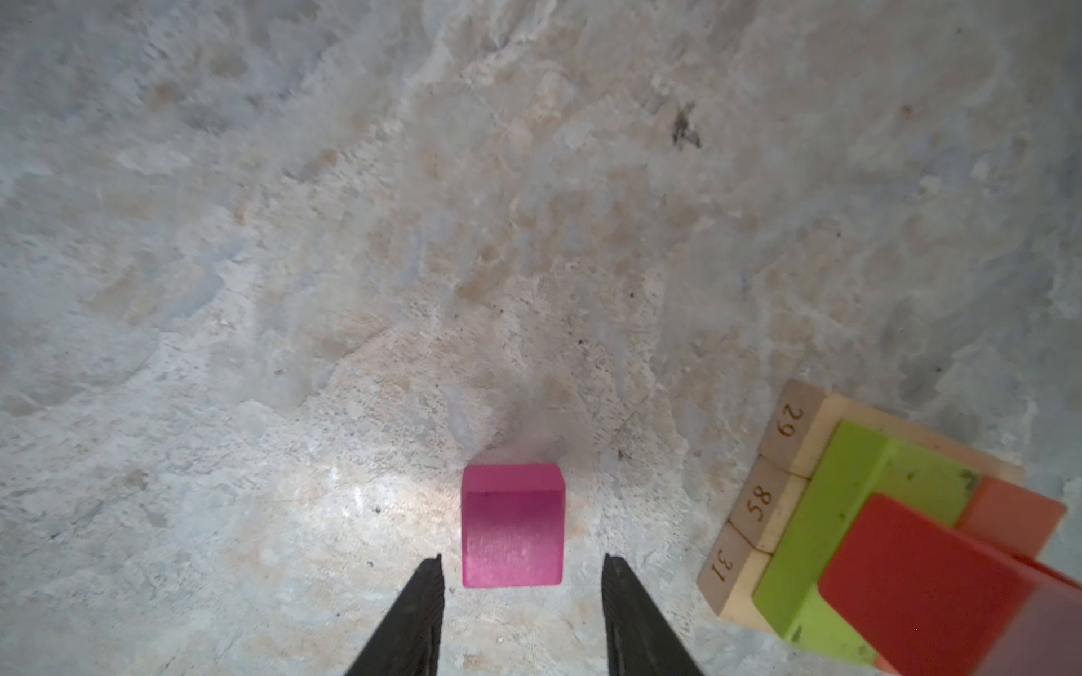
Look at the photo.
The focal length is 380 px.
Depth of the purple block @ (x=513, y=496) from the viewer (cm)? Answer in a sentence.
The range from the camera to the purple block @ (x=513, y=496) is 10.7cm.

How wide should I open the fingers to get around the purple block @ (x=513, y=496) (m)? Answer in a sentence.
Edge to edge, the purple block @ (x=513, y=496) spans 0.029m.

